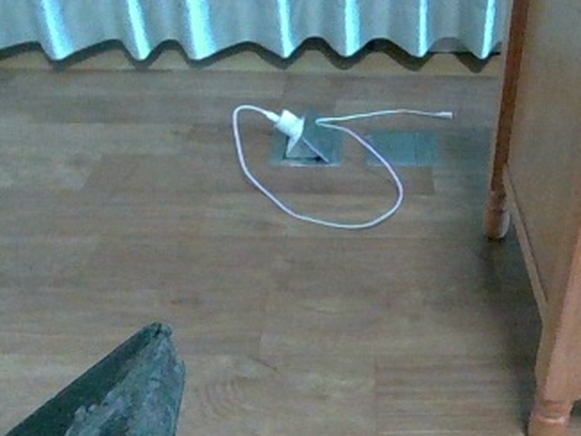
Prompt: From the camera, how far is the spot at 421,179 in cm?
Response: 115.4 cm

Prompt: In the actual world, the spot at 24,206 is how far from the spot at 122,333 in cm?
Response: 34.9 cm

Prompt: Length of the straight line joining the spot at 421,179 and the spot at 149,8 in cm?
Response: 71.1 cm

Prompt: Are the camera and the spot at 440,129 separated by more than 50 cm?
Response: yes

